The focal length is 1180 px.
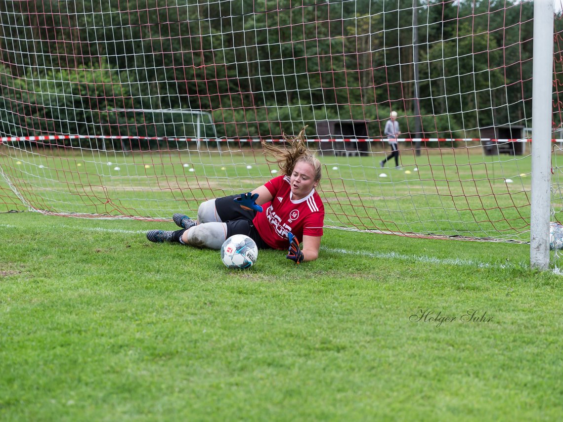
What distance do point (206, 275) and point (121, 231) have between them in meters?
3.89

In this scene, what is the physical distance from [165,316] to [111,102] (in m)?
30.2

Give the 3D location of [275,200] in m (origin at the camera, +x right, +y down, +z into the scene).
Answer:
(-0.05, -0.09, 10.08)

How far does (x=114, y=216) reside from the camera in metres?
14.5

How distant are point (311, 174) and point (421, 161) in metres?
33.2

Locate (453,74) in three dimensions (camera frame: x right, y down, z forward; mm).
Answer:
(10105, -8052, 69725)

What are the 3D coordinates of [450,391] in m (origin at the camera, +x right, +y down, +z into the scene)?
(0.69, 0.73, 4.82)

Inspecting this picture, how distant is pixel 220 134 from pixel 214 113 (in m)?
1.99

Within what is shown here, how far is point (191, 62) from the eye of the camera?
47.0 meters

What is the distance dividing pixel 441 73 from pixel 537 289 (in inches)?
2681

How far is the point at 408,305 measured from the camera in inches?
281

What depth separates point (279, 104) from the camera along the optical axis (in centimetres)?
5197

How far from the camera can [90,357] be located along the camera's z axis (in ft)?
17.6

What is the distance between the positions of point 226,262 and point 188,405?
13.7ft

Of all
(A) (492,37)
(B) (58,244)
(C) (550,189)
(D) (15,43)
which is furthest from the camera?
(A) (492,37)

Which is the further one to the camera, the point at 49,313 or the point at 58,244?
the point at 58,244

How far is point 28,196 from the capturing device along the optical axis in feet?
59.7

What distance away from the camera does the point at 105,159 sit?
34328mm

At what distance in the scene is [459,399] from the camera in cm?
467

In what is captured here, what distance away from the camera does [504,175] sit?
98.6 feet

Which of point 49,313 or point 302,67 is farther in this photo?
point 302,67

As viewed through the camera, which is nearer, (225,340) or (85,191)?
(225,340)

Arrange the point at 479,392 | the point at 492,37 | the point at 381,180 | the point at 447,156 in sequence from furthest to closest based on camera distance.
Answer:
1. the point at 492,37
2. the point at 447,156
3. the point at 381,180
4. the point at 479,392
